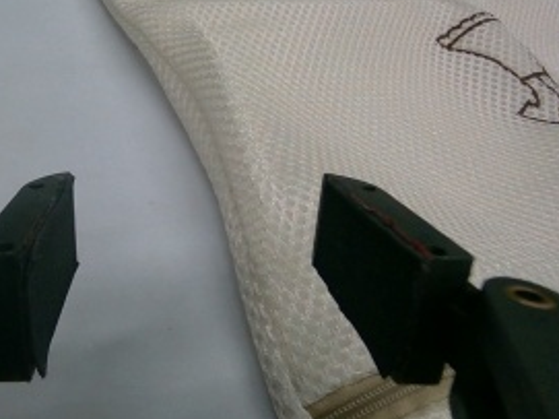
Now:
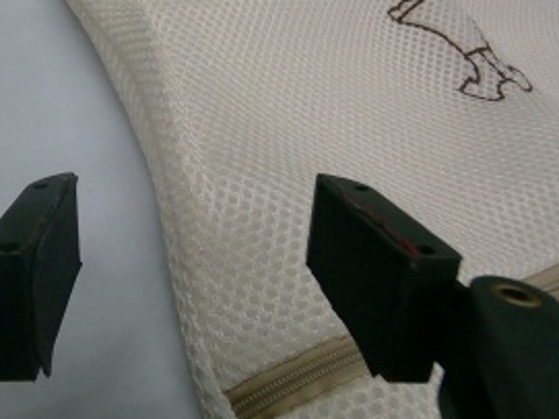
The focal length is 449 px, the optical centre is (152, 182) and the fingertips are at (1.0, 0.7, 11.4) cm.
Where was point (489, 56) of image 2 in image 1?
[548, 81]
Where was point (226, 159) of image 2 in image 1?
[292, 170]
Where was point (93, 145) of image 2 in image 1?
[152, 161]
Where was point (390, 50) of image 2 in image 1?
[442, 75]
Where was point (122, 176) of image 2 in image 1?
[183, 190]
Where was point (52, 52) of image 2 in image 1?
[109, 75]
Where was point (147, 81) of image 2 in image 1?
[209, 96]
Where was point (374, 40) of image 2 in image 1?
[425, 65]
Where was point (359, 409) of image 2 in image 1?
out of view
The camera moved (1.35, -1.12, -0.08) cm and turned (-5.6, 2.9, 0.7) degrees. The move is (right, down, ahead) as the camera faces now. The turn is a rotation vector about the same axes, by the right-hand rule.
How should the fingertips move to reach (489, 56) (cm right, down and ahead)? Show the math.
In image 1: (548, 81)
Lens distortion: small
With the camera's turn undone = (548, 81) rotated by (5.6, -2.9, -0.7) degrees = (518, 34)
Disparity in x = 518 − 489 = 29 px
Pixels from centre = 518 − 152 = 366 px
Depth = (focal length × move right − pixels from centre × move ahead) / disparity = (449 × 1.35 − 366 × (-0.08)) / 29 = (606.15 − (-29.28)) / 29 = 635.43 / 29 = 21.9 cm
Right of the camera ≈ 16.6 cm
Down from the camera ≈ -6.2 cm
From the fingertips = (right, down, depth) − fingertips = (16.6, -6.2, 21.9) − (1.0, 0.7, 11.4) = (15.6, -6.9, 10.5) cm
If I closed now, would that point be between the fingertips? no
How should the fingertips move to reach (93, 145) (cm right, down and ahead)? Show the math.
In image 1: (152, 161)
Lens distortion: small
With the camera's turn undone = (152, 161) rotated by (5.6, -2.9, -0.7) degrees = (129, 117)
Disparity in x = 129 − 93 = 36 px
Pixels from centre = 129 − 152 = -23 px
Depth = (focal length × move right − pixels from centre × move ahead) / disparity = (449 × 1.35 − (-23) × (-0.08)) / 36 = (606.15 − 1.84) / 36 = 604.31 / 36 = 16.8 cm
Right of the camera = (x − centre x) × depth / focal length = (93 − 152) × 16.8 / 449 = -2.2 cm
Down from the camera = (y − centre y) × depth / focal length = (145 − 182) × 16.8 / 449 = -1.4 cm
From the fingertips = (right, down, depth) − fingertips = (-2.2, -1.4, 16.8) − (1.0, 0.7, 11.4) = (-3.2, -2.1, 5.4) cm
If I closed now, would that point be between the fingertips? no
